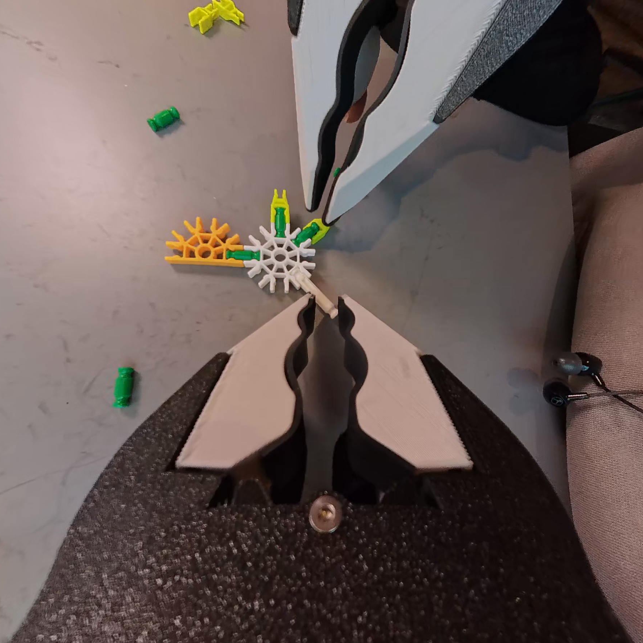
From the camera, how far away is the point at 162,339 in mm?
145

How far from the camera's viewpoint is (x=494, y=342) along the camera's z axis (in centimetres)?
17.1

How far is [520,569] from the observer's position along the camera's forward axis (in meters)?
0.043

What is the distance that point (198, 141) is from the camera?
0.176 m

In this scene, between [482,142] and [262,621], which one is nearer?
[262,621]

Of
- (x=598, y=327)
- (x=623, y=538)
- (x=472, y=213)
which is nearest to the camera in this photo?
(x=623, y=538)

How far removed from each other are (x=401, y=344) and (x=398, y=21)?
240 millimetres

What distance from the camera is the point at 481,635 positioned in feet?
0.123

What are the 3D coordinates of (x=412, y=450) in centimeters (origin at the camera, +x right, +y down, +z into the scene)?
(2.1, 3.0, 6.6)

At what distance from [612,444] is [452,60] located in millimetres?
172

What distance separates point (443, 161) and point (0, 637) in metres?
0.318

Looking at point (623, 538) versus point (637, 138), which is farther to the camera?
point (637, 138)

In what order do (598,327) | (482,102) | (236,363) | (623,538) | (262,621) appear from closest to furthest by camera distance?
1. (262,621)
2. (236,363)
3. (623,538)
4. (598,327)
5. (482,102)

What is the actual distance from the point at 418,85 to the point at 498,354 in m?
0.141

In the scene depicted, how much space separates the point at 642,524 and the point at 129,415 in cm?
22.5

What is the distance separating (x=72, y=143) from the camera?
0.536ft

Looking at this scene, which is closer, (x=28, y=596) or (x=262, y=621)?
(x=262, y=621)

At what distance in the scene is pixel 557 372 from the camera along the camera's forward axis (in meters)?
0.172

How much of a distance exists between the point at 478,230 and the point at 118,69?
239mm

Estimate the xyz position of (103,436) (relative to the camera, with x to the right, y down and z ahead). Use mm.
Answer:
(-96, 51, 131)

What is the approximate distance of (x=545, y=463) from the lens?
6.14 inches

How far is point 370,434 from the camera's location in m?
0.069

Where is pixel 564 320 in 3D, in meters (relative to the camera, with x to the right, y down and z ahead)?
(0.157, 0.000, 0.183)
